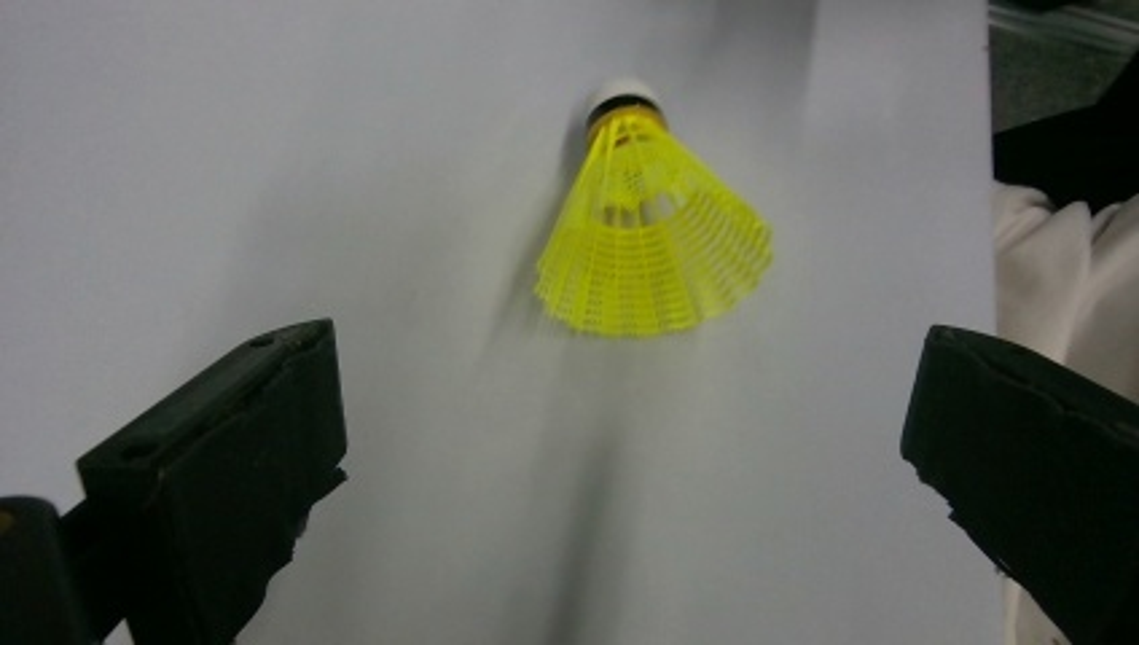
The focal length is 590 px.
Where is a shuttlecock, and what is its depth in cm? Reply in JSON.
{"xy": [651, 243], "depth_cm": 19.3}
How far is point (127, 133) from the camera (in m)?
0.192
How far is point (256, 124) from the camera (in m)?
0.198
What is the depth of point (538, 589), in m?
0.166
